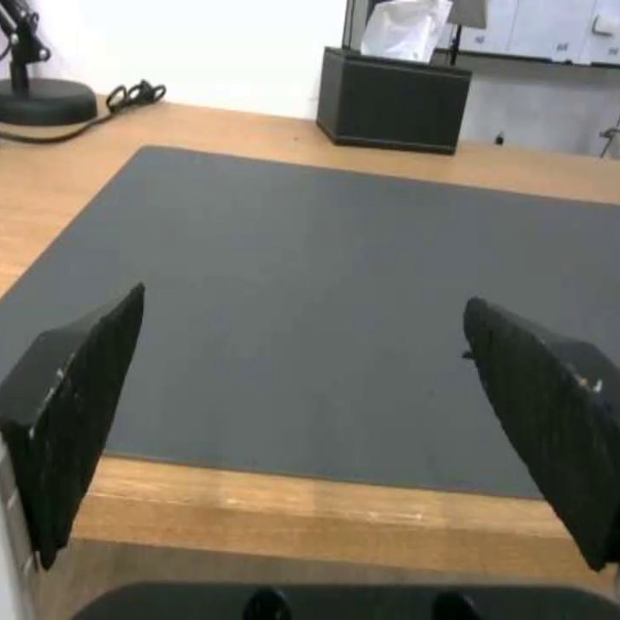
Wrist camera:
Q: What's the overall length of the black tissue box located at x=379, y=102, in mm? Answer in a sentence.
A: The longest measurement of the black tissue box located at x=379, y=102 is around 220 millimeters.
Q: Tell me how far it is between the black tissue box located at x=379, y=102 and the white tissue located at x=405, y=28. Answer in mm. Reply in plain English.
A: Straight-line distance, the black tissue box located at x=379, y=102 to the white tissue located at x=405, y=28: 97 millimeters.
